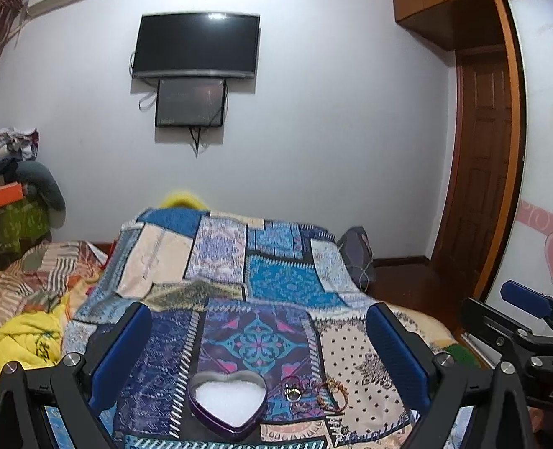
What's the z-distance of point (170, 133) from the camera? Use m. A rough figure will do.
1.4
Any idea how far point (277, 127) is from point (60, 221)? Use m. A rough figure will do.
1.6
need distance point (170, 133) to point (172, 32)
Use m. A rough figure will do.
0.7
the camera and point (60, 221) less than 3 m apart?
yes
Out of point (364, 270) and point (172, 32), which one is the farther away?
point (364, 270)
